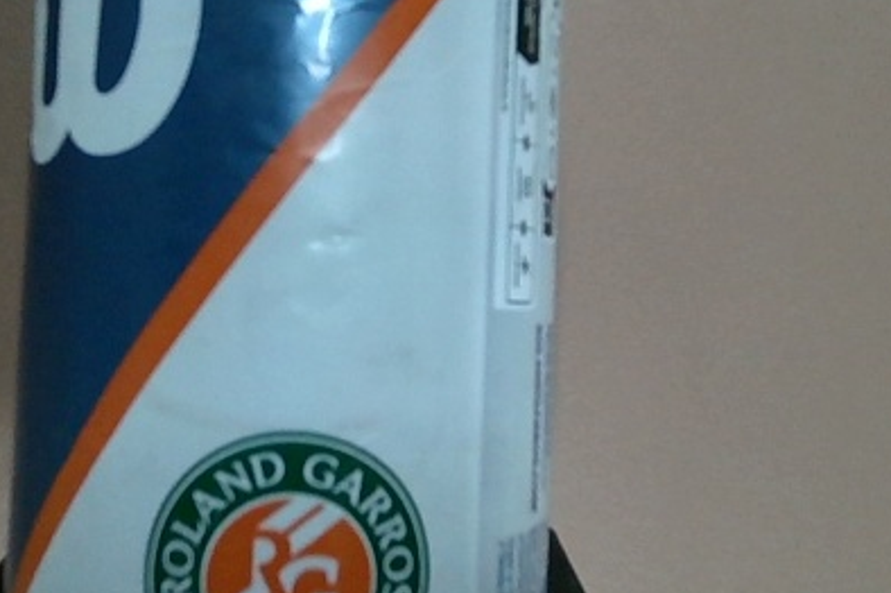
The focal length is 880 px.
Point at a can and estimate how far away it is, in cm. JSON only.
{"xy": [279, 512], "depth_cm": 8.9}
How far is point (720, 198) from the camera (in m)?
0.198
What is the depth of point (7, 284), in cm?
18.3
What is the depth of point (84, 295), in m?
0.093
